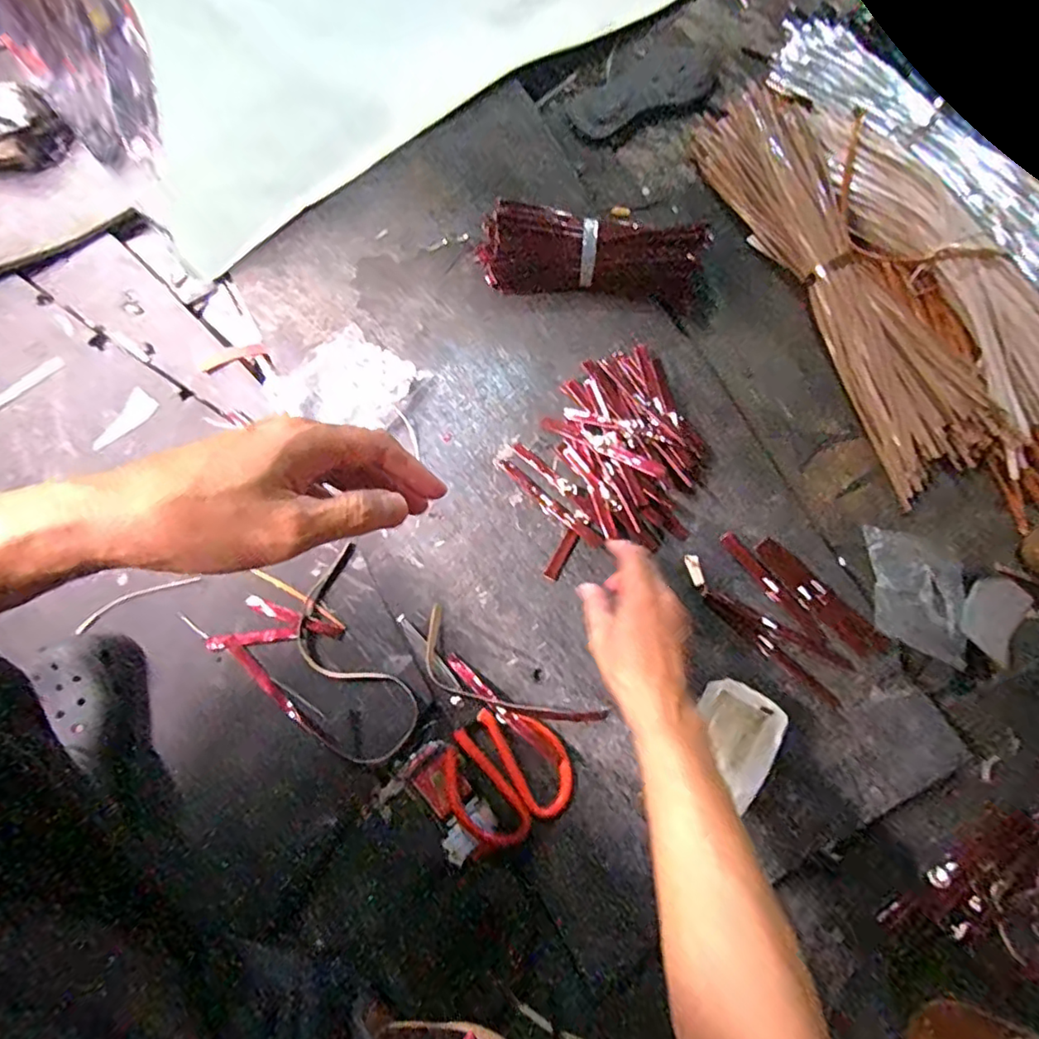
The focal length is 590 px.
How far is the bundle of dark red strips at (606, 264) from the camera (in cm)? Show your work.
Opposite edges: (475, 245), (699, 271)
True size ≈ 25.7 cm
Size in the image = √((699 − 475)² + (271 − 245)²) = 226 px
Distance = focal length × true size ÷ size in the image = 590 × 25.7 ÷ 226 = 67.1 cm
